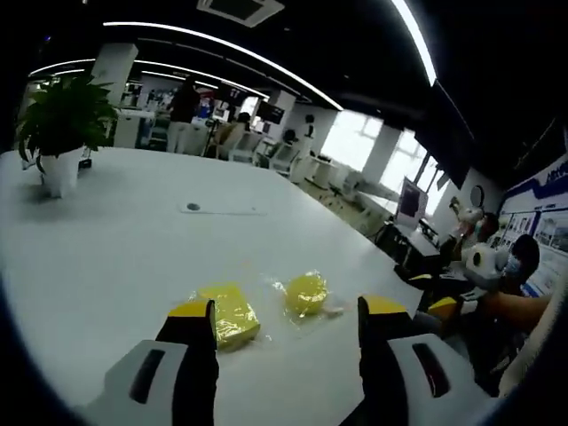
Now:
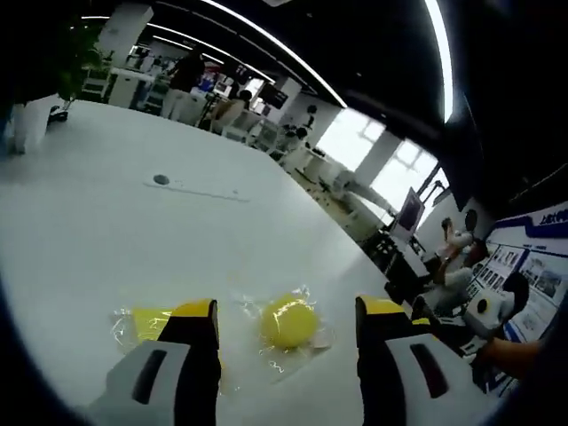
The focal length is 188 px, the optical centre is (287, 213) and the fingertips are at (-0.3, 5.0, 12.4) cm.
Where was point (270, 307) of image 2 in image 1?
[291, 286]
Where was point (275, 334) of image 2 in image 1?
[296, 303]
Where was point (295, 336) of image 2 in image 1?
[312, 305]
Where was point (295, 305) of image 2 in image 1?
[309, 281]
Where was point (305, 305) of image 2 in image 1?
[318, 283]
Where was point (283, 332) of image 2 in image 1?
[302, 302]
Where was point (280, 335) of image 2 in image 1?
[299, 304]
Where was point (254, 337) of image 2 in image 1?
[281, 307]
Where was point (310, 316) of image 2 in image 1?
[323, 290]
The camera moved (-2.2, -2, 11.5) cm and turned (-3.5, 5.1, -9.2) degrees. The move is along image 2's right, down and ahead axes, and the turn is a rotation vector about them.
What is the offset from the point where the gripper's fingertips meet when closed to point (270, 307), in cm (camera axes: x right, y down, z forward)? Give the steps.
Same point in image 1: (291, 286)
Lens distortion: too large to triangulate
Depth by eye: about 23.5 cm
Right of the camera: about -2.4 cm
Down from the camera: about 13.0 cm
Offset = (right, down, depth) - fingertips = (-2.4, 13.0, 23.5) - (-0.3, 5.0, 12.4) = (-2.1, 8.0, 11.1) cm
Between the fingers? no
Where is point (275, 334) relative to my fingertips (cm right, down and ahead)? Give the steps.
Same point in image 1: (296, 303)
Lens distortion: too large to triangulate
Depth by eye: about 20.7 cm
Right of the camera: about -1.5 cm
Down from the camera: about 15.7 cm
Offset = (right, down, depth) - fingertips = (-1.5, 15.7, 20.7) - (-0.3, 5.0, 12.4) = (-1.2, 10.7, 8.3) cm
Between the fingers? no
